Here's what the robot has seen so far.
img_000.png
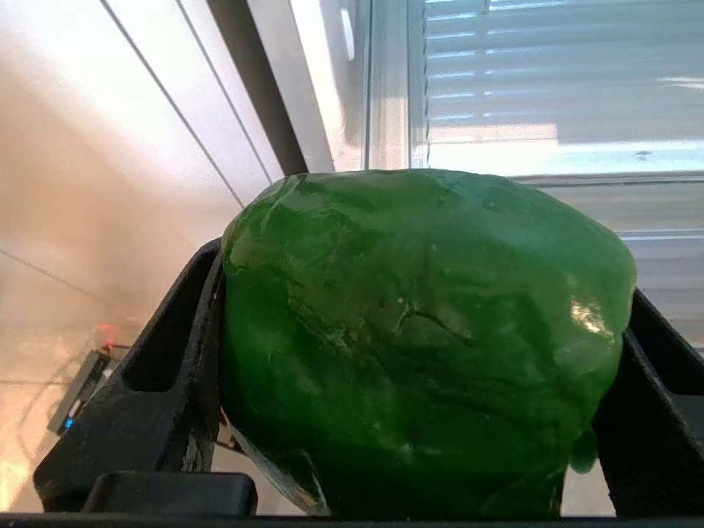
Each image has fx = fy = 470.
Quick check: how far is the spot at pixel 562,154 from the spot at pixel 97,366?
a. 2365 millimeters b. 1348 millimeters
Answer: b
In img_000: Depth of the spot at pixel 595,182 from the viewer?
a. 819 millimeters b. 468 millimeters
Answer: b
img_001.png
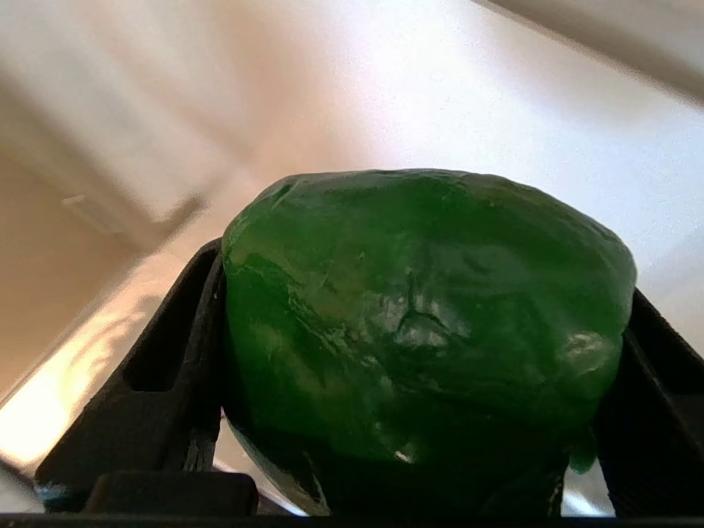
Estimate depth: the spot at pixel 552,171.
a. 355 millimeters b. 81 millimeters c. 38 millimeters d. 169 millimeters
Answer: a
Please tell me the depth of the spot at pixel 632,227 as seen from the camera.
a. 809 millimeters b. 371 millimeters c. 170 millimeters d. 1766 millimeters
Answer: b
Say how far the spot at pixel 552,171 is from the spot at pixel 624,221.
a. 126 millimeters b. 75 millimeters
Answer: b
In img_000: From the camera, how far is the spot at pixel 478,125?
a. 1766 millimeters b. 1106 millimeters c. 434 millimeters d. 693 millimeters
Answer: c
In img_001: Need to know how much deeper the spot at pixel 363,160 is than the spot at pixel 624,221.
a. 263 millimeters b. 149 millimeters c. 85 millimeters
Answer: c
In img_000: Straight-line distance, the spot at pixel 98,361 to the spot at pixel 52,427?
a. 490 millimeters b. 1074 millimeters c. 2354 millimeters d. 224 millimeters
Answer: d
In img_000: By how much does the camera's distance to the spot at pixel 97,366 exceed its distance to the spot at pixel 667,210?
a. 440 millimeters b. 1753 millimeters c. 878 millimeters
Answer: c
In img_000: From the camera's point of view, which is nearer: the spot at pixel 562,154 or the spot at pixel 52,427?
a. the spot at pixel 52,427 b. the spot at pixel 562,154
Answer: b
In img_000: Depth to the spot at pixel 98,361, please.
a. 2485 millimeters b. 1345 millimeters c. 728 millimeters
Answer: b
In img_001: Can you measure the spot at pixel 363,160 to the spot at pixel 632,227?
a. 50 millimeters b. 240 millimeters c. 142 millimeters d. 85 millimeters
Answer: b
